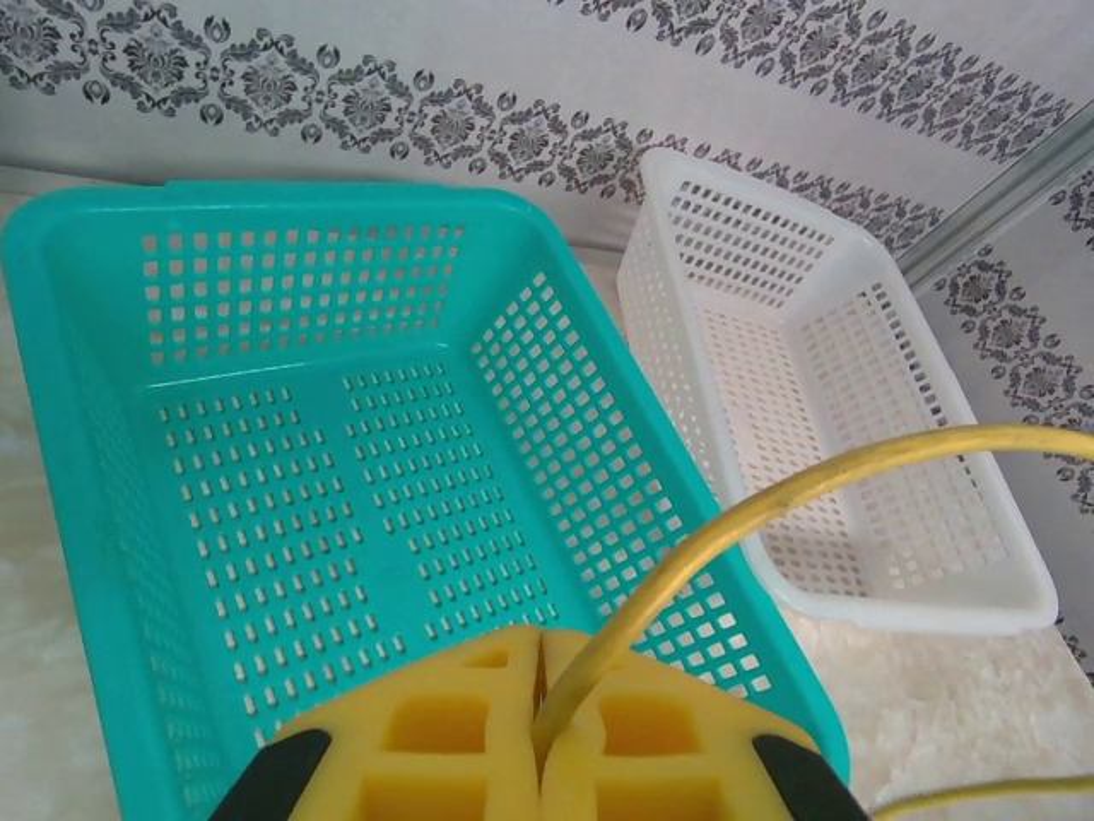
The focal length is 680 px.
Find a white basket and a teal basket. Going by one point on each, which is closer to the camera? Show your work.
White basket: pixel (783, 342), depth ≈ 61.6 cm
Teal basket: pixel (354, 431), depth ≈ 38.5 cm
Compare the depths: 38.5 < 61.6
Closer to the camera: teal basket
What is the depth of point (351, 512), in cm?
36.0
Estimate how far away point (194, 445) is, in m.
0.34
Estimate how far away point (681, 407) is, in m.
0.41
